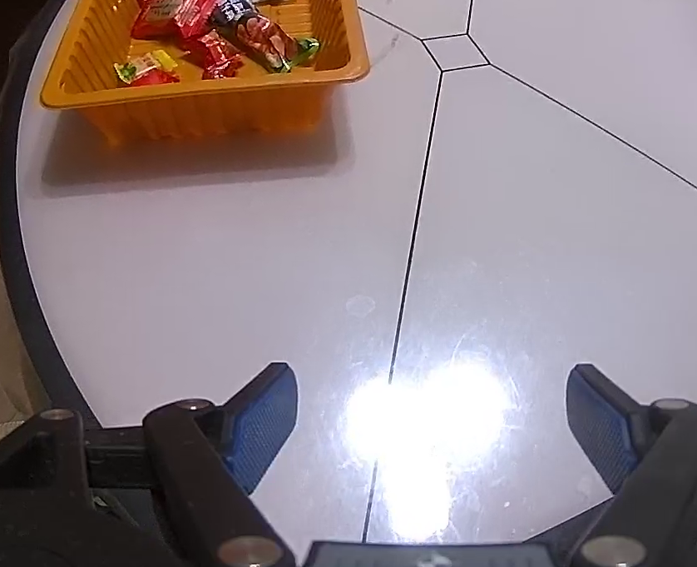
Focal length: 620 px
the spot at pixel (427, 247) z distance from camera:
38.6 centimeters
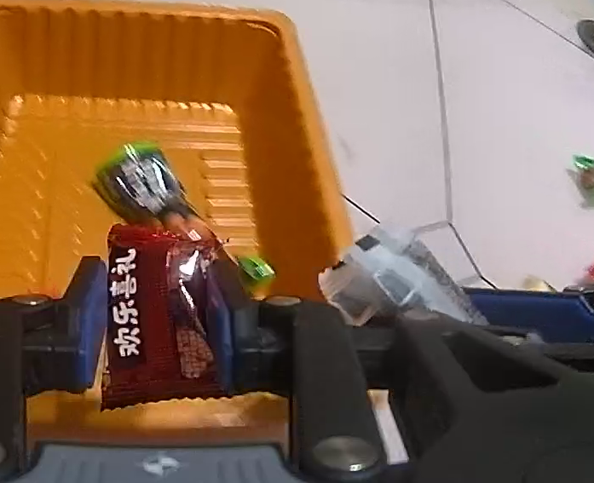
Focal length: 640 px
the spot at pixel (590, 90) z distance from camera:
58.2 centimeters
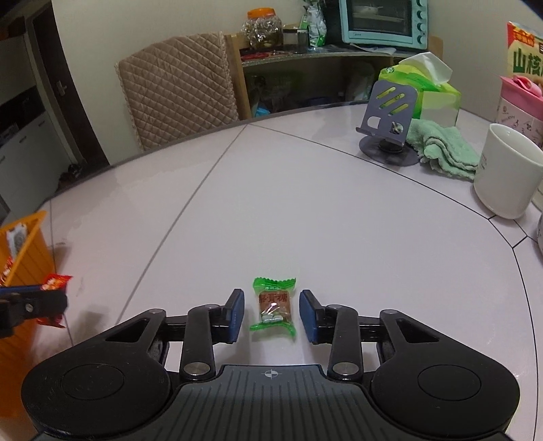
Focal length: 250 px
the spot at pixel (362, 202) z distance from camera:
24.6 centimeters
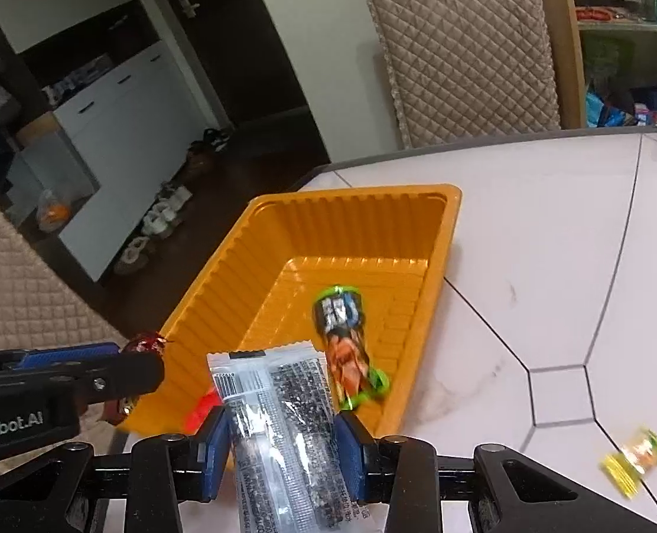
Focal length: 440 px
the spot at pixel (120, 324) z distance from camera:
182.6 centimeters
